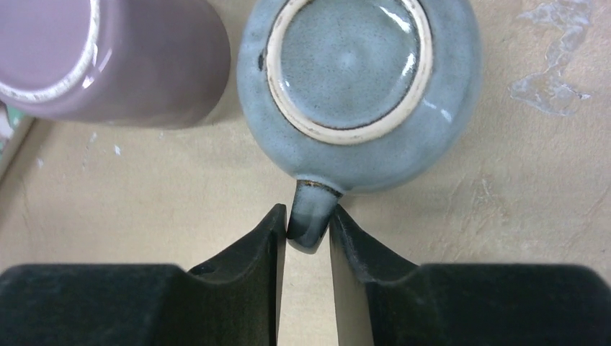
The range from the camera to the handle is 5 in.
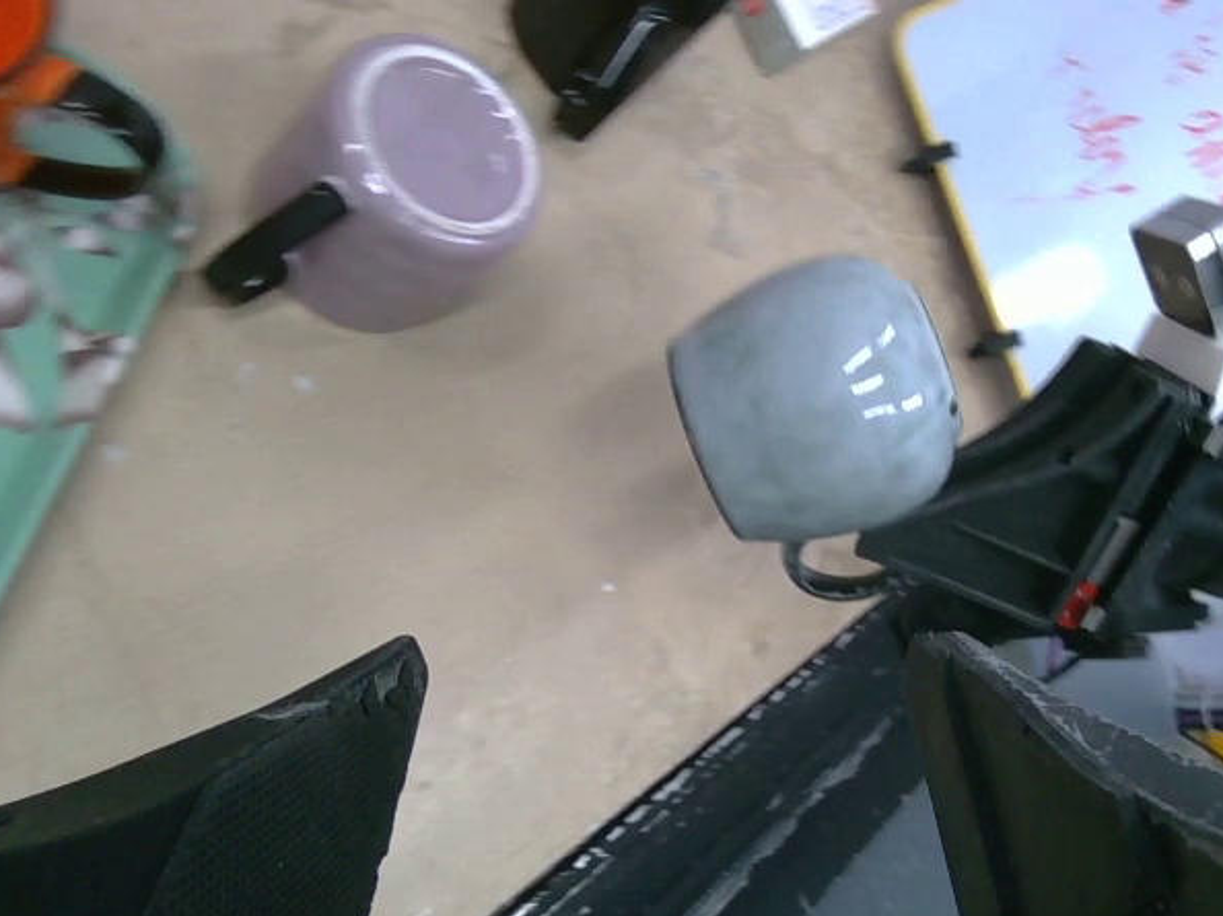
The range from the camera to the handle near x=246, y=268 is 12 in.
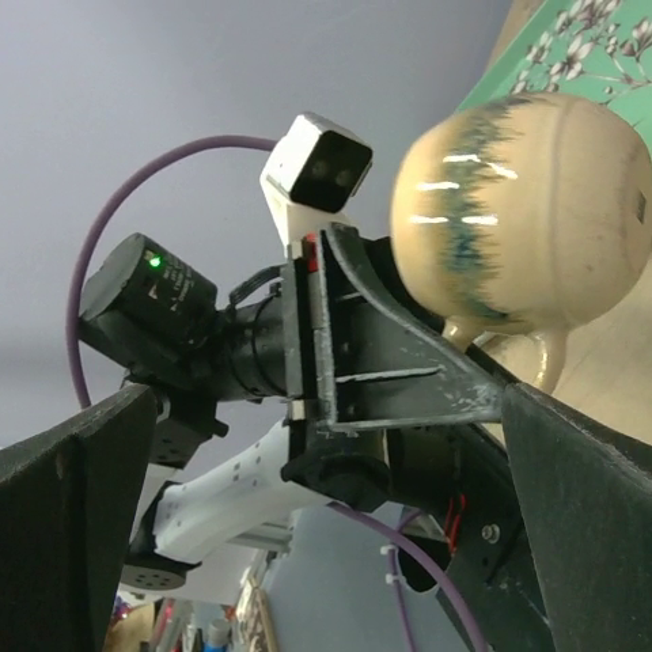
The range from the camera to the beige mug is 8 in.
